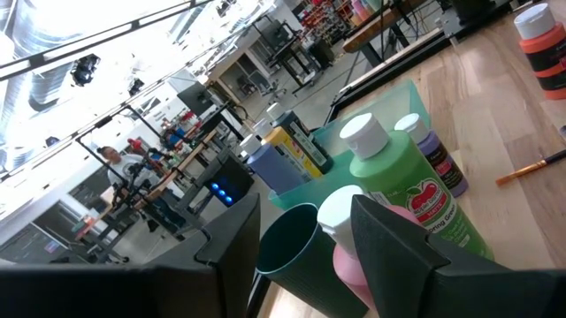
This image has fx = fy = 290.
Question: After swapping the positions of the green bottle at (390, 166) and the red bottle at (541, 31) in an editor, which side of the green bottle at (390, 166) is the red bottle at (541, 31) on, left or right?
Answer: Left

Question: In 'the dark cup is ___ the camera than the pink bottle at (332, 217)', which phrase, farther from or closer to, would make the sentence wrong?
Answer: Closer to

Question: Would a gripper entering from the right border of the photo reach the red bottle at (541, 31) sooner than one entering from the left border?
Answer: Yes

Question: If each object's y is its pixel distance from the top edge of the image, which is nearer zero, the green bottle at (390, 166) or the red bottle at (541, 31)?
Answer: The red bottle

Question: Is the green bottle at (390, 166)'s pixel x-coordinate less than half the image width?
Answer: No

